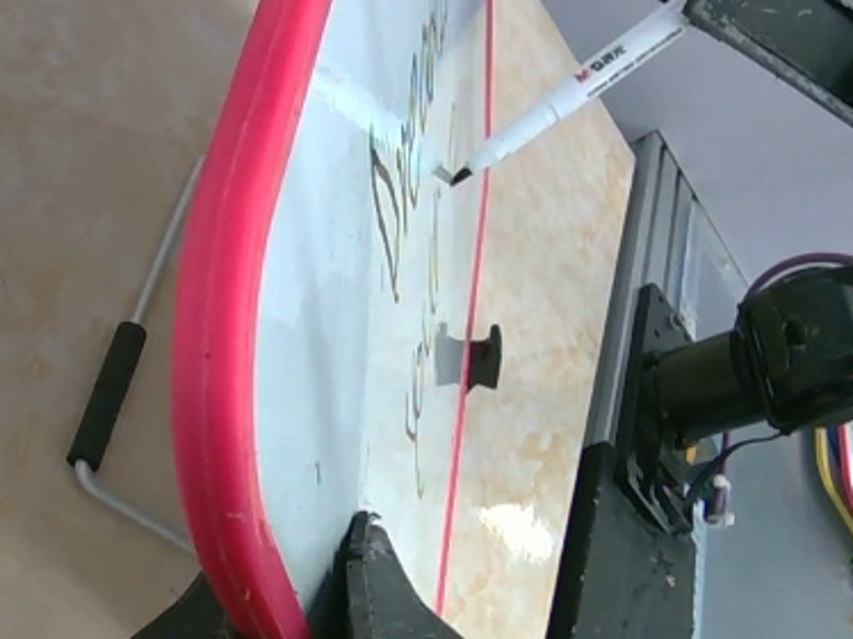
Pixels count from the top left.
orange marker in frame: No.
distance, fingertips to the black grip at (108, 400): 14 cm.
